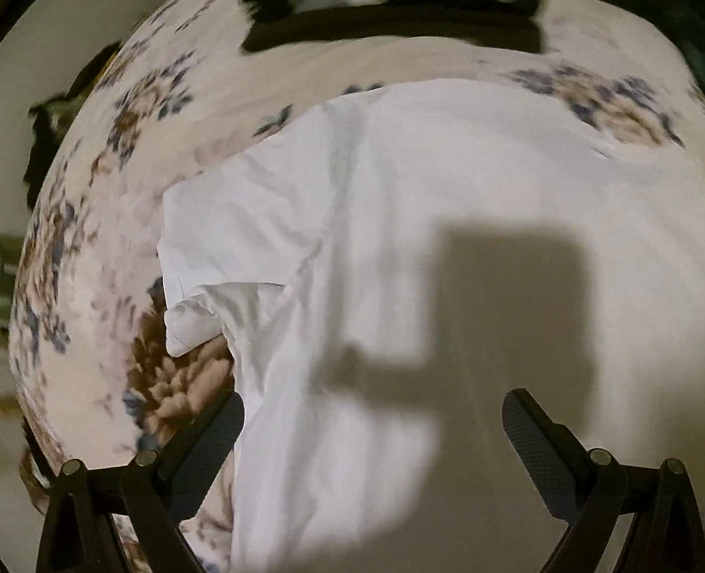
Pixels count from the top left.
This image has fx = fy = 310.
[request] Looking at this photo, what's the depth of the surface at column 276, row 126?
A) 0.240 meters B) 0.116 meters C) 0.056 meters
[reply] A
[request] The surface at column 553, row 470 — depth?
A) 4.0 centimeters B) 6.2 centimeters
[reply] B
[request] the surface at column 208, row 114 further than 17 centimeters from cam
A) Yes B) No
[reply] A
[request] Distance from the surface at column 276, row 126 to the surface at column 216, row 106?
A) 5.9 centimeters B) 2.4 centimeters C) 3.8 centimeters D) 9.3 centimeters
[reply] D
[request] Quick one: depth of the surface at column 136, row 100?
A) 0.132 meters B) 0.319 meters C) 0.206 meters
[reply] B
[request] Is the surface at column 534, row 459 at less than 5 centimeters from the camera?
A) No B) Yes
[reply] A
